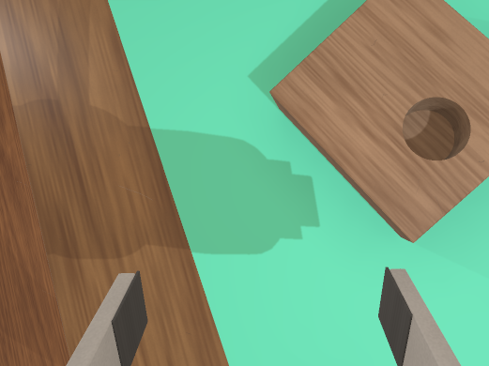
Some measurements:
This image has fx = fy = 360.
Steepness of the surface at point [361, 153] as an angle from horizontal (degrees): 0
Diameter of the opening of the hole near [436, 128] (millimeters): 29
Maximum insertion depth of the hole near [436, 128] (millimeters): 22
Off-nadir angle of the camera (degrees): 15
